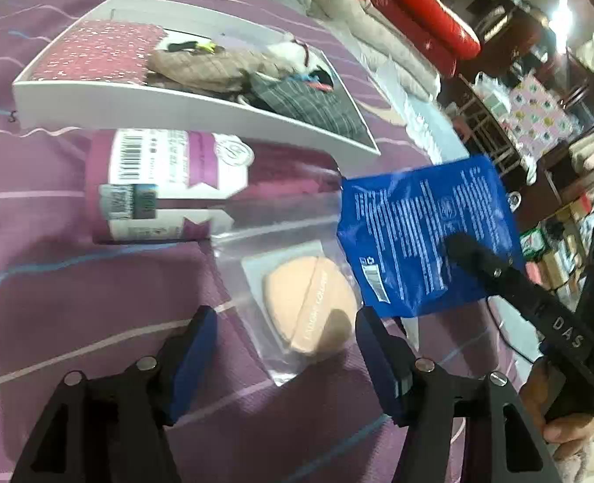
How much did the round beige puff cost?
Can't tell from the photo
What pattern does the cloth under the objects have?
Wavy white and blue stripes
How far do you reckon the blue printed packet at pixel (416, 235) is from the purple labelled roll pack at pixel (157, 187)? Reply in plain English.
Looks like 0.148 meters.
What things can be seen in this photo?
A white box of assorted items, a bottle-like item with a label, a round puff in a clear bag, a blue packet and black gripper parts are on or over a striped cloth, with clutter behind.
